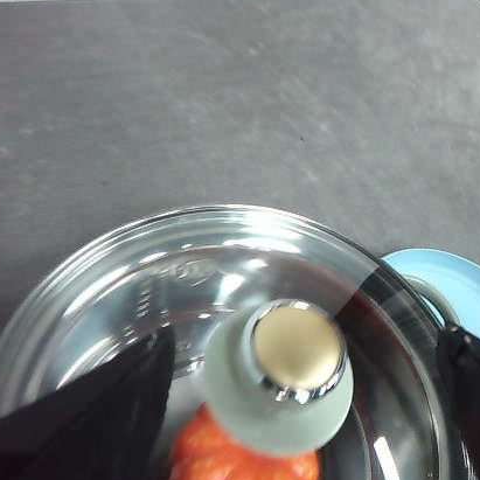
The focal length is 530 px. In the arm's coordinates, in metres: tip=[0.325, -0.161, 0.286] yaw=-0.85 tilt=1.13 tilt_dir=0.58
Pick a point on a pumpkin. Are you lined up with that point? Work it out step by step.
Pumpkin: at (220, 475)
Where the gripper would land if lowered straight down: below the image
Gap right in the image: about 0.002 m
Gap up in the image: about 0.022 m
Image right, in the arm's axes = (cos(yaw), sin(yaw)) = (cos(-0.85), sin(-0.85)) = (0.660, -0.751)
Image up, in the arm's axes = (-sin(yaw), cos(yaw)) = (0.751, 0.660)
Move = gap right * image right + gap up * image up = 0.002 * (0.660, -0.751) + 0.022 * (0.751, 0.660) = (0.018, 0.013) m
New position = tip + move = (0.325, -0.161) + (0.018, 0.013) = (0.343, -0.148) m
Length of the move = sqrt(0.018^2 + 0.013^2) = 0.022 m
Lined up (within 0.02 m)? 0.022 >= 0.02, so no
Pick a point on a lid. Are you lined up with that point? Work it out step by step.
Lid: at (188, 269)
Where the gripper would land if lowered straight down: below the image
Gap right in the image: about -0.033 m
Gap up in the image: about 0.135 m
Image right, in the arm's axes = (cos(yaw), sin(yaw)) = (cos(-0.85), sin(-0.85)) = (0.660, -0.751)
Image up, in the arm's axes = (-sin(yaw), cos(yaw)) = (0.751, 0.660)
Move = gap right * image right + gap up * image up = -0.033 * (0.660, -0.751) + 0.135 * (0.751, 0.660) = (0.080, 0.114) m
New position = tip + move = (0.325, -0.161) + (0.080, 0.114) = (0.405, -0.047) m
Length of the move = sqrt(0.080^2 + 0.114^2) = 0.139 m
Lined up (within 0.02 m)? 0.139 >= 0.02, so no
